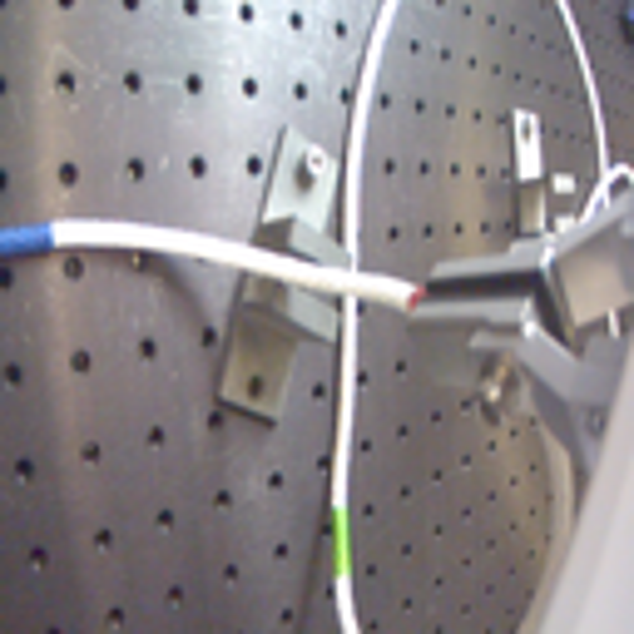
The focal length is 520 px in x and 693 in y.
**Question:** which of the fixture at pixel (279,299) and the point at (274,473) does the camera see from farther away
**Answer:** point at (274,473)

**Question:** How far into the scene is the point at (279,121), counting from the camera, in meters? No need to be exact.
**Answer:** 0.20

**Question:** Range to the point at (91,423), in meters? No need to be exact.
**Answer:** 0.16

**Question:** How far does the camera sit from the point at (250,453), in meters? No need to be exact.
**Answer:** 0.20

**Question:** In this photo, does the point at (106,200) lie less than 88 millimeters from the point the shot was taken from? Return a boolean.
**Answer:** False

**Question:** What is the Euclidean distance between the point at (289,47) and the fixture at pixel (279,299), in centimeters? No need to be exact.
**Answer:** 8

